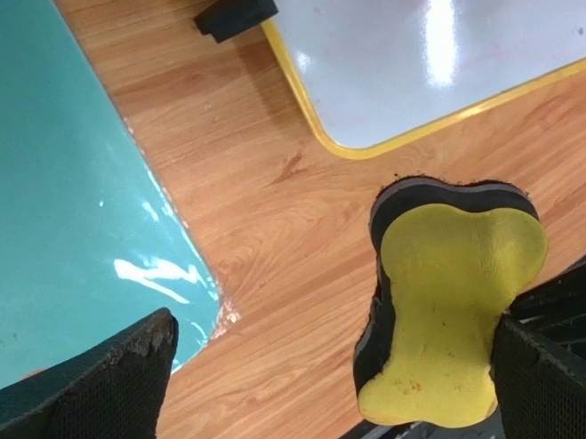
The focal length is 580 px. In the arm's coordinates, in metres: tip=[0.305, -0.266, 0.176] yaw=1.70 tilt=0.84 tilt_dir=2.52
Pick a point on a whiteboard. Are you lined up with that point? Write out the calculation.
Whiteboard: at (436, 14)
Spot straight below the gripper: (126, 206)
Gap right in the picture ≈ 0.128 m
Gap up in the picture ≈ 0.088 m
Picture right, in the arm's axes = (cos(yaw), sin(yaw)) = (cos(1.70), sin(1.70)) = (-0.129, 0.992)
Picture up, in the arm's axes = (-sin(yaw), cos(yaw)) = (-0.992, -0.129)
Move = gap right × picture right + gap up × picture up = 0.128 × (-0.129, 0.992) + 0.088 × (-0.992, -0.129) = (-0.104, 0.116) m
New position = tip + move = (0.305, -0.266) + (-0.104, 0.116) = (0.201, -0.150) m
Length of the move = √((-0.104)² + 0.116²) = 0.156 m
Lined up (within 0.02 m)? 0.156 ≥ 0.02, so no
